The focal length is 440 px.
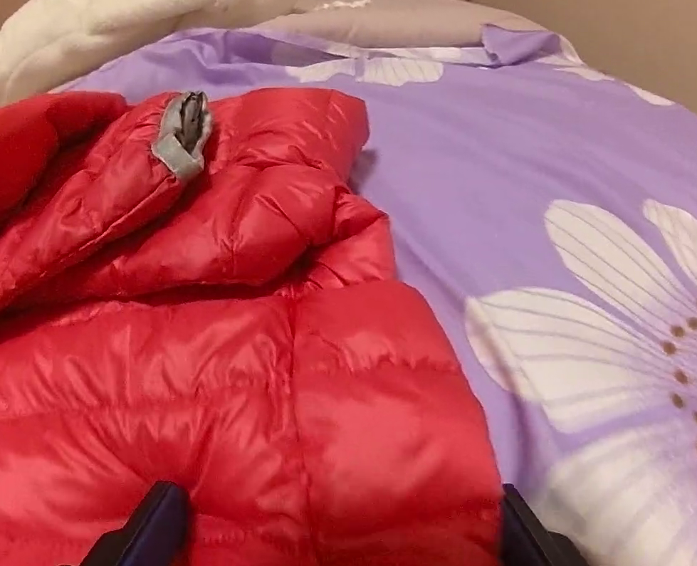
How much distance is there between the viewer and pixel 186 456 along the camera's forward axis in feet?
0.31

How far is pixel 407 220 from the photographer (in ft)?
0.61

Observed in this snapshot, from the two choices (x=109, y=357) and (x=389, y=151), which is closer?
(x=109, y=357)

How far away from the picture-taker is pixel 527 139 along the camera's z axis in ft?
0.81

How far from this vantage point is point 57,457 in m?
0.09

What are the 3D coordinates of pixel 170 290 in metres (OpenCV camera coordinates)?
(-0.057, 0.001, 0.132)

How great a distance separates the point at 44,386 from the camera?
109 mm

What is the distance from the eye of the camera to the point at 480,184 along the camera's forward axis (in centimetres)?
20.6

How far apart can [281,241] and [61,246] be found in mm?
71

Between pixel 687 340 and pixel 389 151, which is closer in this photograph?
pixel 687 340

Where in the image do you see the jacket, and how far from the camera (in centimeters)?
(194,397), 10.5 centimeters

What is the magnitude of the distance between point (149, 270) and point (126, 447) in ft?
0.18

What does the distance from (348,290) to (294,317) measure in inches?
0.68

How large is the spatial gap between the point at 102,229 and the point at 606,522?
0.527 feet

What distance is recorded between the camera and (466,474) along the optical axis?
0.09 metres

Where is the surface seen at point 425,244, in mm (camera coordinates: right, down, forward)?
(30, -16, 171)

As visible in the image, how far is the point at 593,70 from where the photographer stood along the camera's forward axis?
1.339ft

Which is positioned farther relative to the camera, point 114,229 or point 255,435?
point 114,229
